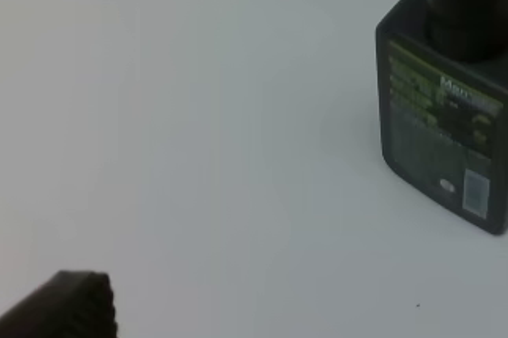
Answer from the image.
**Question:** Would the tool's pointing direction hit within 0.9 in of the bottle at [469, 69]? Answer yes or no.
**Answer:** No

